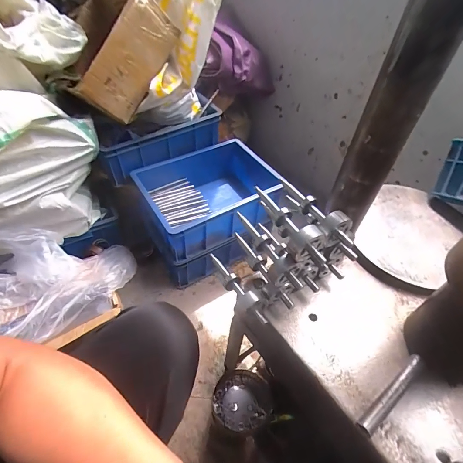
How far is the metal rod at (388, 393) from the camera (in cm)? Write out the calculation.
Edge pixels: (419, 356), (362, 430)
Actual span ≈ 12.5 cm
Apparent span = √((419 - 362)² + (430 - 356)²) = 93 px
Focal length ≈ 310 px
Distance from the camera = focal length × actual span / apparent span = 310 × 12.5 / 93 = 41.7 cm
